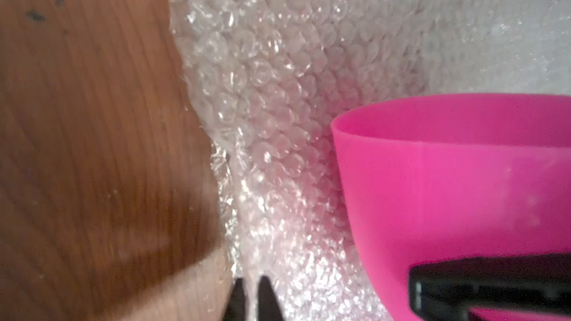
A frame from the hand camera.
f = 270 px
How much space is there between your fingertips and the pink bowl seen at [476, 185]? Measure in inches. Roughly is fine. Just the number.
3

